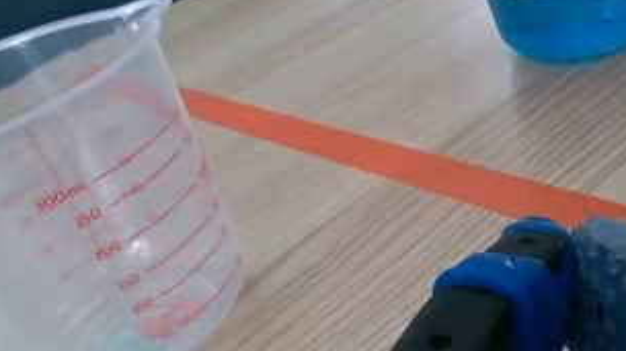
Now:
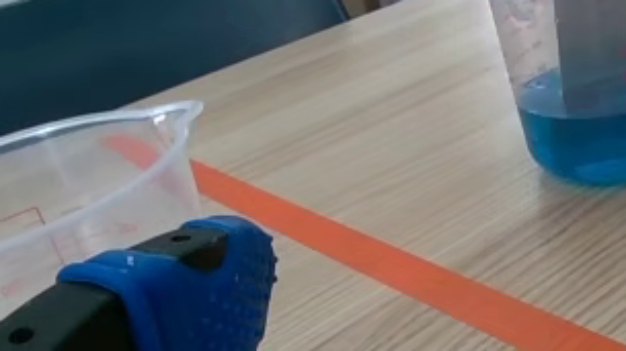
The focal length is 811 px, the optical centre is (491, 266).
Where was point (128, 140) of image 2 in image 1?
[103, 44]
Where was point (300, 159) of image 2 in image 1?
[275, 70]
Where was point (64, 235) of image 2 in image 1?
[51, 122]
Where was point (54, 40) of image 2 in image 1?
out of view
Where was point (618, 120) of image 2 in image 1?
out of view
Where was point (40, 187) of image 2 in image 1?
[21, 98]
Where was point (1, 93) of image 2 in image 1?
out of view
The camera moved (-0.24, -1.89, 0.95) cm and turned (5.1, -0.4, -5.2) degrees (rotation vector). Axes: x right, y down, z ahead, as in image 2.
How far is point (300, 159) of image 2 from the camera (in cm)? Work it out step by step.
Same point in image 1: (275, 70)
Lens distortion: small
With the camera's turn undone = (275, 70) rotated by (-5.1, 0.4, 5.2) degrees = (300, 127)
Parallax in y = 127 - 159 = -32 px
Pixels from centre = 127 - 266 = -139 px
Depth = (focal length * move down - pixels from centre * move ahead) / parallax = (811 * (-1.89) - (-139) * 0.95) / (-32) = (-1532.79 - (-132.05)) / (-32) = -1400.74 / (-32) = 43.8 cm
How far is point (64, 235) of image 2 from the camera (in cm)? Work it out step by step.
Same point in image 1: (51, 122)
Lens distortion: small
With the camera's turn undone = (51, 122) rotated by (-5.1, 0.4, 5.2) degrees = (76, 158)
Parallax in y = 158 - 235 = -77 px
Pixels from centre = 158 - 266 = -108 px
Depth = (focal length * move down - pixels from centre * move ahead) / parallax = (811 * (-1.89) - (-108) * 0.95) / (-77) = (-1532.79 - (-102.6)) / (-77) = -1430.19 / (-77) = 18.6 cm
